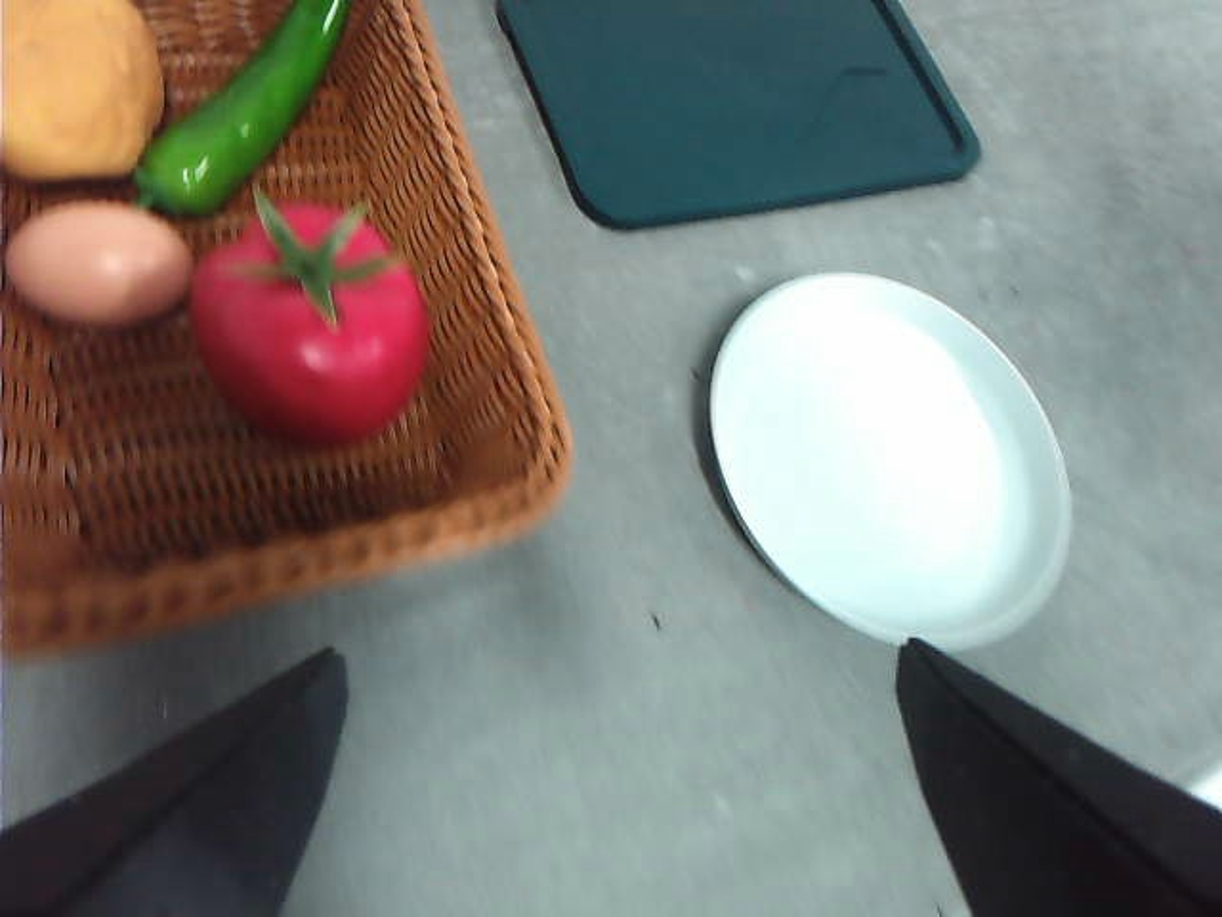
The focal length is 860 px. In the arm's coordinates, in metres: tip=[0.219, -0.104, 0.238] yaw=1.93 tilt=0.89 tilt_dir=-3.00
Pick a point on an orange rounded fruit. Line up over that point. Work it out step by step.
Orange rounded fruit: pixel (73, 81)
Going straight down, the gripper lands at: (474, 831)
Error right in the picture ≈ -0.168 m
Error up in the picture ≈ 0.233 m
Picture right, in the arm's axes = (cos(yaw), sin(yaw)) = (cos(1.93), sin(1.93)) = (-0.352, 0.936)
Picture up, in the arm's axes = (-sin(yaw), cos(yaw)) = (-0.936, -0.352)
Move = error right × picture right + error up × picture up = -0.168 × (-0.352, 0.936) + 0.233 × (-0.936, -0.352) = (-0.159, -0.239) m
Target = tip + move = (0.219, -0.104) + (-0.159, -0.239) = (0.060, -0.343) m
Distance to move = √((-0.159)² + (-0.239)²) = 0.287 m
Lined up before moving (within 0.02 m)? 0.287 ≥ 0.02, so no
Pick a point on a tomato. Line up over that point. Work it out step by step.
Tomato: pixel (308, 344)
Going straight down, the gripper lands at: (474, 831)
Error right in the picture ≈ -0.073 m
Error up in the picture ≈ 0.133 m
Picture right, in the arm's axes = (cos(yaw), sin(yaw)) = (cos(1.93), sin(1.93)) = (-0.352, 0.936)
Picture up, in the arm's axes = (-sin(yaw), cos(yaw)) = (-0.936, -0.352)
Move = error right × picture right + error up × picture up = -0.073 × (-0.352, 0.936) + 0.133 × (-0.936, -0.352) = (-0.099, -0.115) m
Target = tip + move = (0.219, -0.104) + (-0.099, -0.115) = (0.120, -0.219) m
Distance to move = √((-0.099)² + (-0.115)²) = 0.152 m
Lined up before moving (within 0.02 m)? 0.152 ≥ 0.02, so no
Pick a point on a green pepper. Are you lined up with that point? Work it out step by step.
Green pepper: pixel (249, 111)
Going straight down, the gripper lands at: (474, 831)
Error right in the picture ≈ -0.116 m
Error up in the picture ≈ 0.259 m
Picture right, in the arm's axes = (cos(yaw), sin(yaw)) = (cos(1.93), sin(1.93)) = (-0.352, 0.936)
Picture up, in the arm's axes = (-sin(yaw), cos(yaw)) = (-0.936, -0.352)
Move = error right × picture right + error up × picture up = -0.116 × (-0.352, 0.936) + 0.259 × (-0.936, -0.352) = (-0.202, -0.200) m
Target = tip + move = (0.219, -0.104) + (-0.202, -0.200) = (0.017, -0.304) m
Distance to move = √((-0.202)² + (-0.200)²) = 0.284 m
Lined up (within 0.02 m)? 0.284 ≥ 0.02, so no
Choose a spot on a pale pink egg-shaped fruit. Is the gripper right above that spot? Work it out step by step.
Pale pink egg-shaped fruit: pixel (96, 260)
Going straight down, the gripper lands at: (474, 831)
Error right in the picture ≈ -0.149 m
Error up in the picture ≈ 0.172 m
Picture right, in the arm's axes = (cos(yaw), sin(yaw)) = (cos(1.93), sin(1.93)) = (-0.352, 0.936)
Picture up, in the arm's axes = (-sin(yaw), cos(yaw)) = (-0.936, -0.352)
Move = error right × picture right + error up × picture up = -0.149 × (-0.352, 0.936) + 0.172 × (-0.936, -0.352) = (-0.109, -0.200) m
Target = tip + move = (0.219, -0.104) + (-0.109, -0.200) = (0.110, -0.304) m
Distance to move = √((-0.109)² + (-0.200)²) = 0.228 m
Lined up (within 0.02 m)? 0.228 ≥ 0.02, so no
